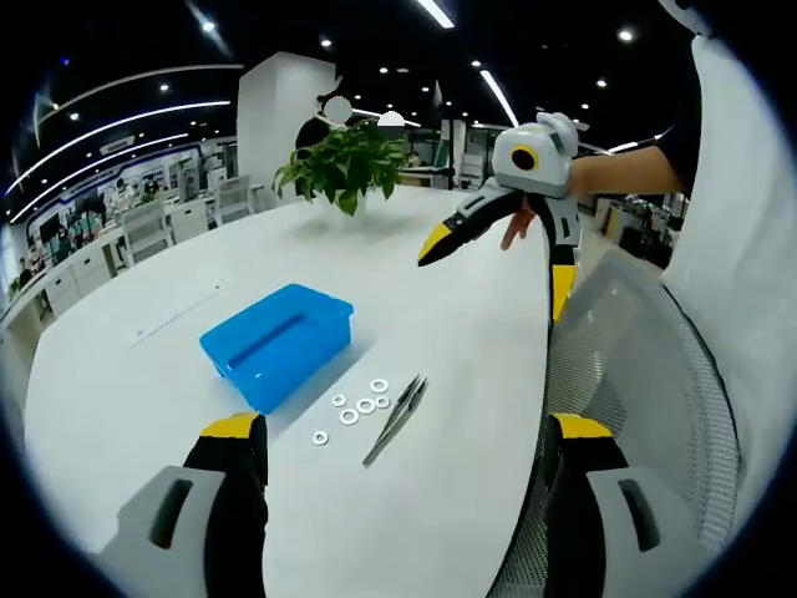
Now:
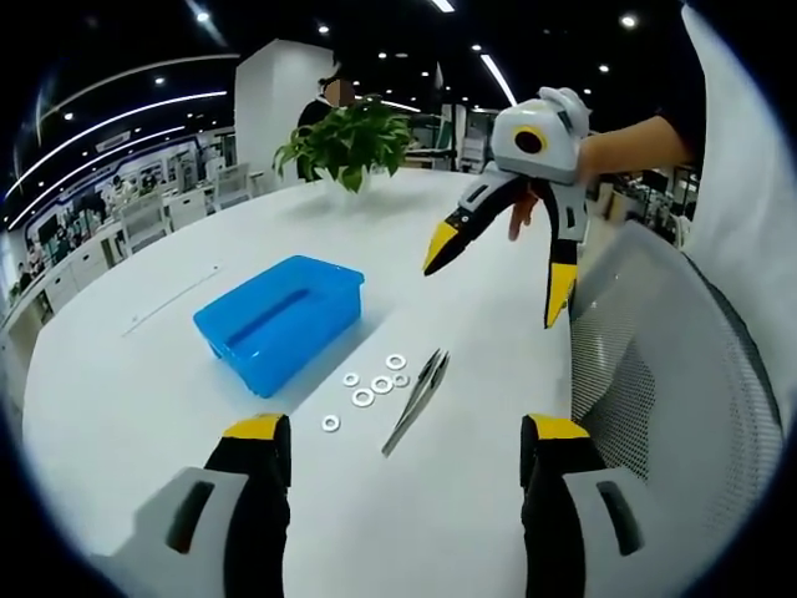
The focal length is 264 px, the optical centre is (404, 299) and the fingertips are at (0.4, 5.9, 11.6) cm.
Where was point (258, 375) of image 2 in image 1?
[258, 394]
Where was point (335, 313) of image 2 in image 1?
[327, 339]
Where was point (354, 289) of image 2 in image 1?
[344, 319]
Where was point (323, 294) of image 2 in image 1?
[316, 321]
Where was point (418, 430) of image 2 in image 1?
[399, 445]
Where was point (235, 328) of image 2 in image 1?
[238, 350]
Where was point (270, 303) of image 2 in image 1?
[269, 327]
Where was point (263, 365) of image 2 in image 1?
[263, 385]
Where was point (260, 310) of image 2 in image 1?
[260, 334]
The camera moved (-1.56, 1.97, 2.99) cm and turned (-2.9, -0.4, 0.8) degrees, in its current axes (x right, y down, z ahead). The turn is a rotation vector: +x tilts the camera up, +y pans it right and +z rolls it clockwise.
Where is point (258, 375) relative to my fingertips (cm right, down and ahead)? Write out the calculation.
In image 1: (258, 394)
Lens distortion: too large to triangulate
Estimated depth ≈ 18.5 cm
Right of the camera ≈ -11.9 cm
Down from the camera ≈ 6.2 cm
Offset = (right, down, depth) - fingertips = (-11.9, 6.2, 18.5) - (0.4, 5.9, 11.6) = (-12.3, 0.3, 6.9) cm
Between the fingers? no
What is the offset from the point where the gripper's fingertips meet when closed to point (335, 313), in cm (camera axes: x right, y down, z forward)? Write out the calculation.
In image 1: (327, 339)
Lens distortion: too large to triangulate
Estimated depth ≈ 26.3 cm
Right of the camera = (x - centre x) · depth / focal length = (335 - 404) · 26.3 / 264 = -6.9 cm
Down from the camera = (y - centre y) · depth / focal length = (313 - 299) · 26.3 / 264 = 1.4 cm
Offset = (right, down, depth) - fingertips = (-6.9, 1.4, 26.3) - (0.4, 5.9, 11.6) = (-7.3, -4.5, 14.7) cm
Between the fingers? no
